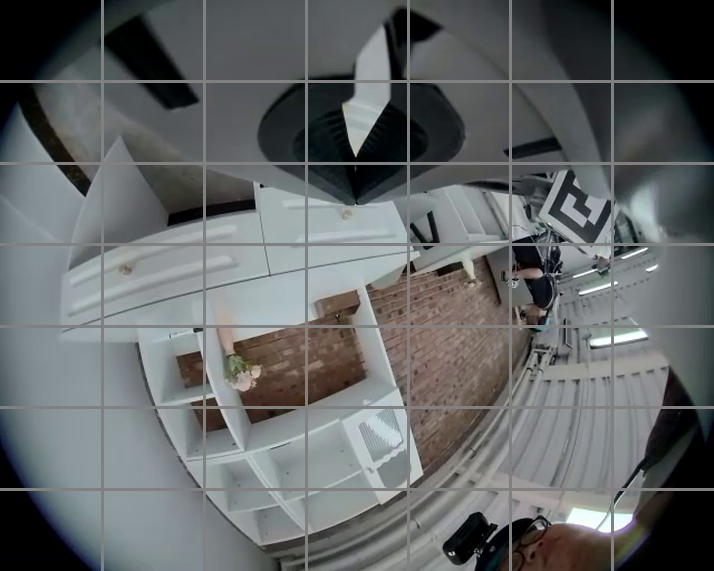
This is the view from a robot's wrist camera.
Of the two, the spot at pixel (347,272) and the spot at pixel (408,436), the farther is the spot at pixel (408,436).
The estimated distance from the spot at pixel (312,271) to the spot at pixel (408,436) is 93.8 cm.
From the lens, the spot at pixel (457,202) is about 100.4 cm away.
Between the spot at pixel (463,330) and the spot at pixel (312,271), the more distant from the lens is the spot at pixel (463,330).
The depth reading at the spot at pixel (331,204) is 40.6 cm.
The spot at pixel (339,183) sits 8.6 cm from the camera.
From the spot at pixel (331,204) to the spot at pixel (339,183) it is 35.7 cm.
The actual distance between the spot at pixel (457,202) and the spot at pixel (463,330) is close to 118.7 cm.
